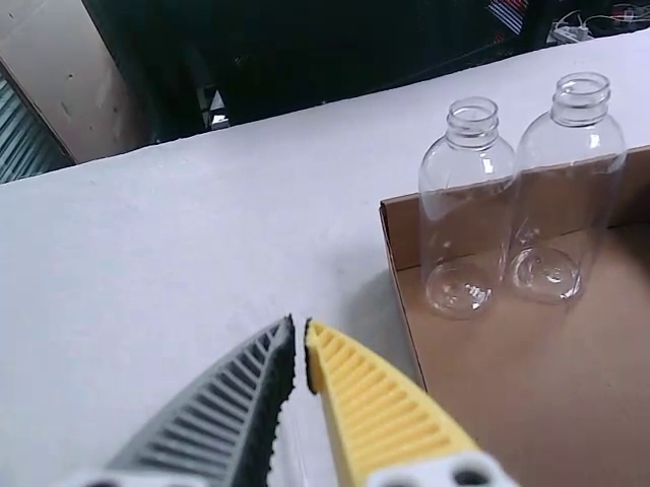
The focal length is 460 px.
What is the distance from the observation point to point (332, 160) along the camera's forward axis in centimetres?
37.2

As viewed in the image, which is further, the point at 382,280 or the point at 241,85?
the point at 241,85

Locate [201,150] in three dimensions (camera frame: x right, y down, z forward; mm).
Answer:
(-112, -88, 421)

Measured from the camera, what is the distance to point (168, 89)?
1.658 meters

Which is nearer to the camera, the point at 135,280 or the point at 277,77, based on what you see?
the point at 135,280

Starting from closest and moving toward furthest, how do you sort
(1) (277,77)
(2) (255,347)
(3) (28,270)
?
1. (2) (255,347)
2. (3) (28,270)
3. (1) (277,77)

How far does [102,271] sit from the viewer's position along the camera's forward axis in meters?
0.324

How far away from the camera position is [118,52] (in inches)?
53.25

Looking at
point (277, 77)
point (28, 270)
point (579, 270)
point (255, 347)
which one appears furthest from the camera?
point (277, 77)

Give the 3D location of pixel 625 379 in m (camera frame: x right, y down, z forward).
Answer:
(0.135, 0.060, 0.206)

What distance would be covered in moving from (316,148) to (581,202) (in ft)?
0.759

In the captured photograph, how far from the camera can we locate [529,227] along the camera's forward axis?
224 mm

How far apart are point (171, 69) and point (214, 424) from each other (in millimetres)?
1805

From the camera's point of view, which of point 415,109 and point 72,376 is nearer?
point 72,376

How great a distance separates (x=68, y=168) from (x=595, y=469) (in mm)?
467

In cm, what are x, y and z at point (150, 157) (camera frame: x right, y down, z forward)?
(-16.2, -8.3, 42.9)

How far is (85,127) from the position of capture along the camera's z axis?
1090mm

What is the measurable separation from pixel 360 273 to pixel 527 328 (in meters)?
0.097

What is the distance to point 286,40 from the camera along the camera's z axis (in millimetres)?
554

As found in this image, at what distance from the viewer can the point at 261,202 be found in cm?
34.9

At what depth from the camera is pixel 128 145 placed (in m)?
1.283

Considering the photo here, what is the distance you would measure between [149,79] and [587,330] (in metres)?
1.602

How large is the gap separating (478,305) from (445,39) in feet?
1.482
